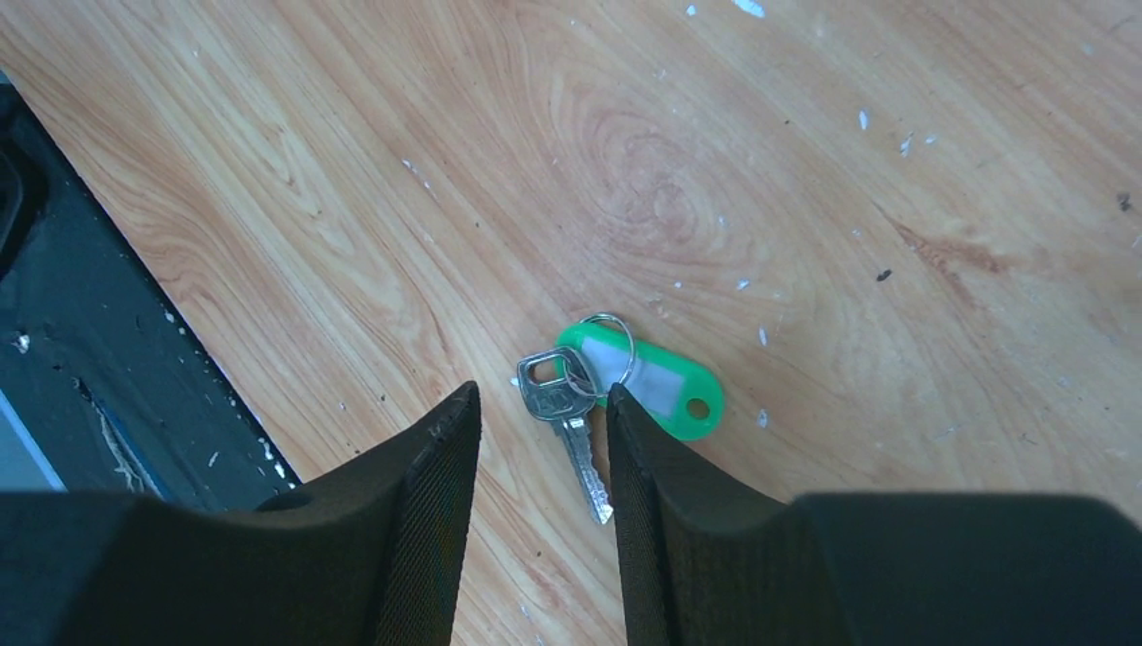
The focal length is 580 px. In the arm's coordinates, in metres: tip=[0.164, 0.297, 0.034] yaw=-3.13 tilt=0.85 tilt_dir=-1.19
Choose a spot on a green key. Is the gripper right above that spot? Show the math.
Green key: pixel (676, 389)
Where the gripper would land: (563, 385)
Offset right in the picture ~ 0.031 m
Offset up in the picture ~ 0.002 m
Picture right, in the arm's axes = (cos(yaw), sin(yaw)) = (cos(-3.13), sin(-3.13)) = (-1.000, -0.012)
Picture up, in the arm's axes = (-sin(yaw), cos(yaw)) = (0.012, -1.000)
Move = offset right * picture right + offset up * picture up = 0.031 * (-1.000, -0.012) + 0.002 * (0.012, -1.000) = (-0.031, -0.002) m
Target = tip + move = (0.164, 0.297) + (-0.031, -0.002) = (0.133, 0.295) m
Distance to move = sqrt((-0.031)**2 + (-0.002)**2) = 0.031 m
Lined up (within 0.02 m)? 0.031 >= 0.02, so no
